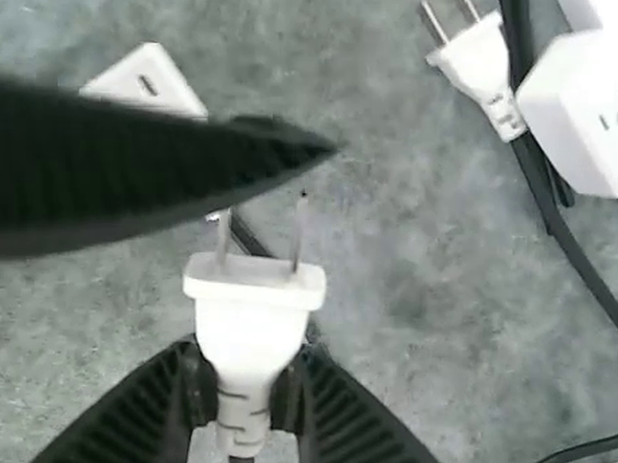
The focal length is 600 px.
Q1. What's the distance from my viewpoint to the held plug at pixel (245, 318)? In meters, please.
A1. That's 0.118 m.

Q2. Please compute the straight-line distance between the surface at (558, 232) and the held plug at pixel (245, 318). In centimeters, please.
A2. I get 14.8 cm.

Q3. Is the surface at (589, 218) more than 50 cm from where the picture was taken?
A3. No.

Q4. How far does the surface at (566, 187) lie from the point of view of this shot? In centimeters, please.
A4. I'd say 22.1 cm.

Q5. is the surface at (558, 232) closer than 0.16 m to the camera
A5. No.

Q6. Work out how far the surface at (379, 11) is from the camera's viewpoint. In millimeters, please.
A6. It's about 204 mm away.

